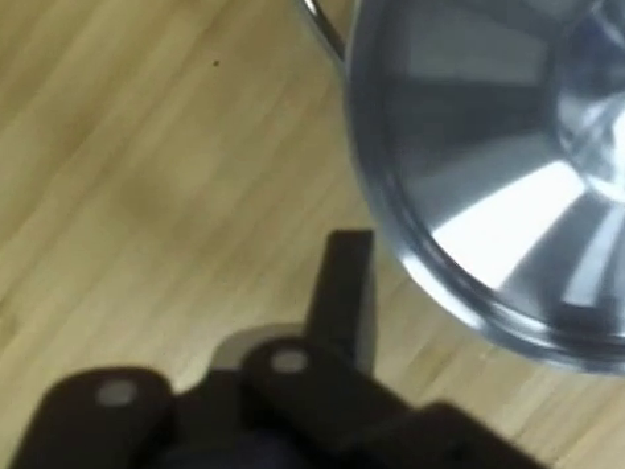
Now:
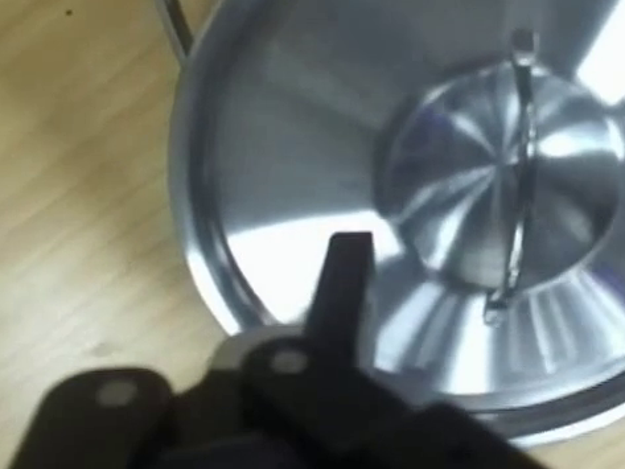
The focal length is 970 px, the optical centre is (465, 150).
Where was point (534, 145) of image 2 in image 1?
out of view
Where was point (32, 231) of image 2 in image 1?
[231, 275]
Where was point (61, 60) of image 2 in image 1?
[221, 108]
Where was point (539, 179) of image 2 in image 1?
out of view
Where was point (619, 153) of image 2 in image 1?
out of view
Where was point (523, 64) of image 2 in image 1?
out of view
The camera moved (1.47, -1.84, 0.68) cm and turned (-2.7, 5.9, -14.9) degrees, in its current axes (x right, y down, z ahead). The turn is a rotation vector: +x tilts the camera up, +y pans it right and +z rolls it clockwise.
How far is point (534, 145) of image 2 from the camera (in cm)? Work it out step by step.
Match in image 1: out of view, so can't triangulate
Depth: about 17.9 cm
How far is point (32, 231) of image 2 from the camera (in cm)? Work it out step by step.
Match in image 1: (231, 275)
Lens distortion: small
Without the rotation = (231, 275) rotated by (2.7, -5.9, 14.9) degrees = (105, 153)
Parallax in y = 153 - 231 = -78 px
Pixels from centre = 153 - 150 = 3 px
Depth = (focal length * move down - pixels from centre * move ahead) / parallax = (970 * (-1.84) - 3 * 0.68) / (-78) = (-1784.8 - 2.04) / (-78) = -1786.84 / (-78) = 22.9 cm
